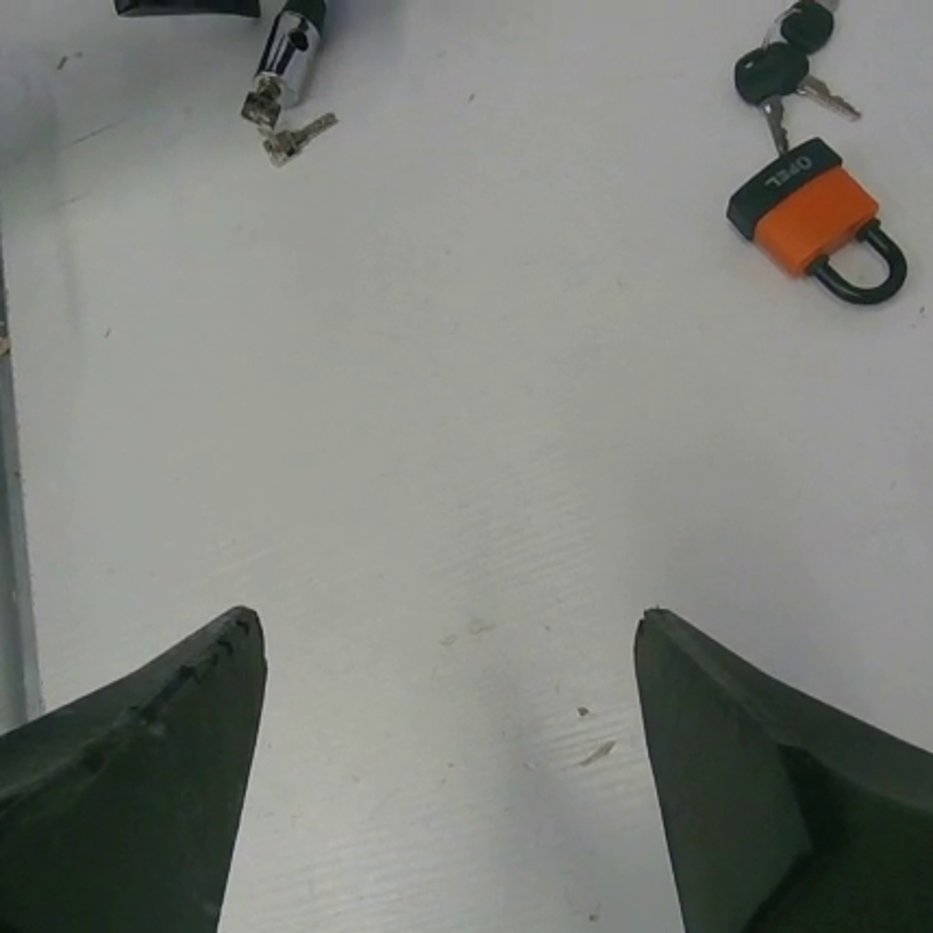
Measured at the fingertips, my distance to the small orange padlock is 27.5 cm.
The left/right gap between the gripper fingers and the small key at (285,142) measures 9.0 cm to the left.
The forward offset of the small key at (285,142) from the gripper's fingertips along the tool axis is 35.3 cm.
